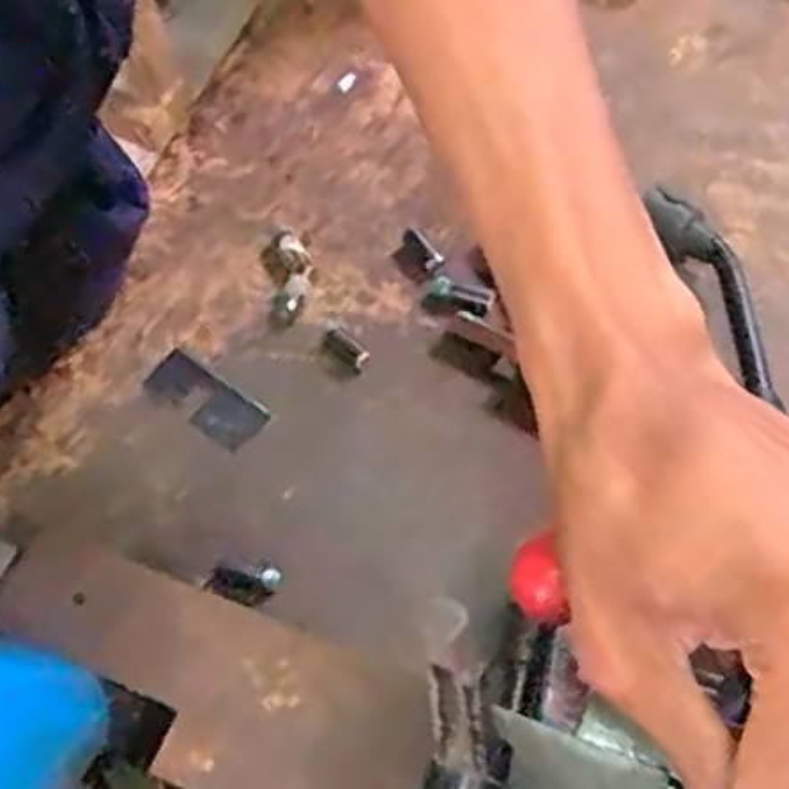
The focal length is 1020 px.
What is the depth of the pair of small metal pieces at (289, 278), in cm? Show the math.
Endpoints: (283, 229), (291, 325)
Real size ~ 4.6 cm
Size in the image = sqrt((291 - 283)**2 + (325 - 229)**2) = 96 px
Depth = focal length * real size / size in the image = 1020 * 4.6 / 96 = 48.9 cm
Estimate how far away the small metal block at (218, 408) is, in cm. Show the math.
Endpoints: (156, 366), (255, 436)
Real size ~ 5.6 cm
Size in the image = sqrt((255 - 156)**2 + (436 - 366)**2) = 121 px
Depth = focal length * real size / size in the image = 1020 * 5.6 / 121 = 47.2 cm
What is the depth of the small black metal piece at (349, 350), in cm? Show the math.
Endpoints: (324, 332), (364, 364)
Real size ~ 2.4 cm
Size in the image = sqrt((364 - 324)**2 + (364 - 332)**2) = 51 px
Depth = focal length * real size / size in the image = 1020 * 2.4 / 51 = 48.0 cm
